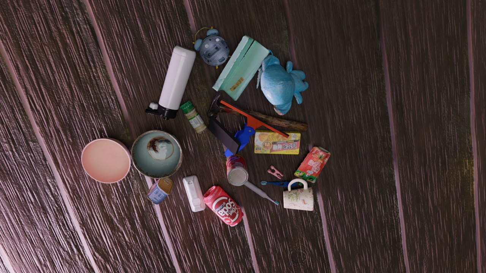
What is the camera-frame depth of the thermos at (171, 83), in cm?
107.6
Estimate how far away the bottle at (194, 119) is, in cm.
112.0
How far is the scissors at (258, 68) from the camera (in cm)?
110.4
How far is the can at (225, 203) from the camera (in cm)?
119.7
